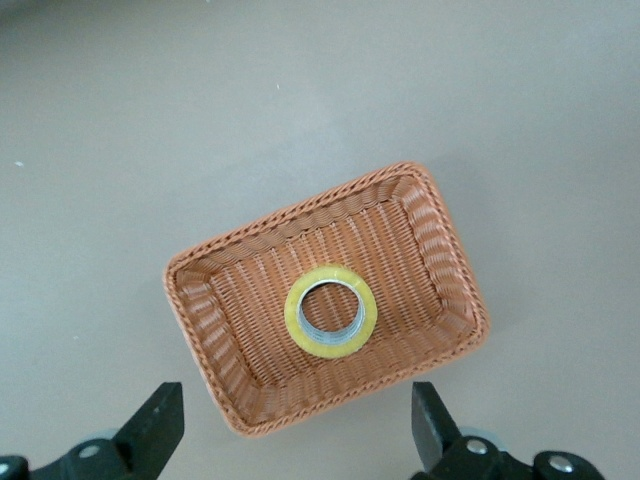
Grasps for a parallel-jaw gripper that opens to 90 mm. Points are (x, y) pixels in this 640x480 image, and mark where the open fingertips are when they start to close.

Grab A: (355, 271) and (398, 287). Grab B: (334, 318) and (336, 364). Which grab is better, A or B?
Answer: B

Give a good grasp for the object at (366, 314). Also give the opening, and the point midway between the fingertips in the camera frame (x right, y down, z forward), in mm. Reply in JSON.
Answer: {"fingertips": [[279, 311], [311, 309]], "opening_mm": 40, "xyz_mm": [-35, 83, 490]}

